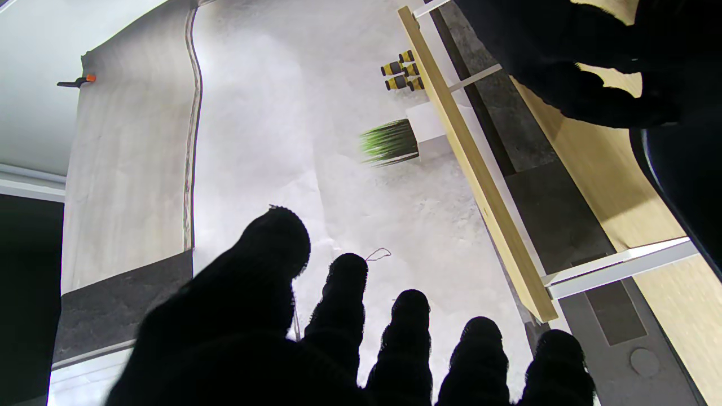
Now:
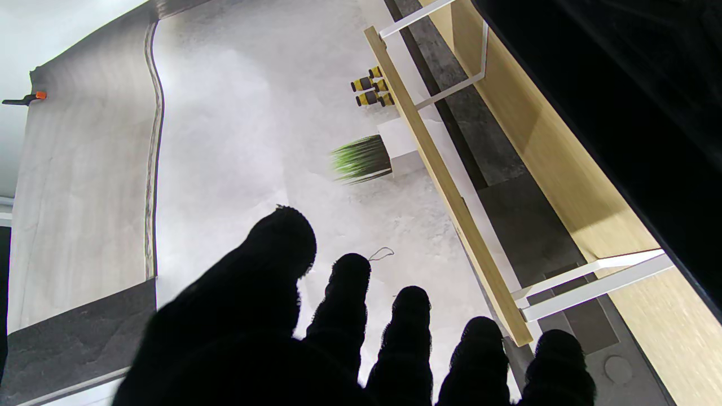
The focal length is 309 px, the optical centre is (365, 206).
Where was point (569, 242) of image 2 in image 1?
[599, 231]
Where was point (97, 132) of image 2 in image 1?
[141, 112]
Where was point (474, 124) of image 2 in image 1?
[505, 110]
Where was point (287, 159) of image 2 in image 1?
[317, 142]
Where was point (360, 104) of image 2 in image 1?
[389, 88]
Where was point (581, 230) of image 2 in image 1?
[612, 218]
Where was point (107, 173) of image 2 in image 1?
[150, 151]
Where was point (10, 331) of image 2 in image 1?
[63, 292]
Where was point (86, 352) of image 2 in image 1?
[129, 313]
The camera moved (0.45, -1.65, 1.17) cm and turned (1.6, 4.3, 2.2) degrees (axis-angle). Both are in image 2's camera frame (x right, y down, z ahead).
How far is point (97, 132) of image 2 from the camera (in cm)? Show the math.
Same point in image 1: (141, 112)
Lens distortion: small
Corrected for the turn = (141, 112) rotated by (-1.6, -4.3, -2.2) degrees = (102, 126)
Disparity in y = 126 − 132 = -6 px, too small to triangulate
Depth by eye ≈ 73.8 cm
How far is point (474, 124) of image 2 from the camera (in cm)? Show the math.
Same point in image 1: (505, 110)
Lens distortion: small
Corrected for the turn = (505, 110) rotated by (-1.6, -4.3, -2.2) degrees = (473, 117)
Disparity in y = 117 − 124 = -7 px, too small to triangulate
Depth by eye ≈ 59.1 cm
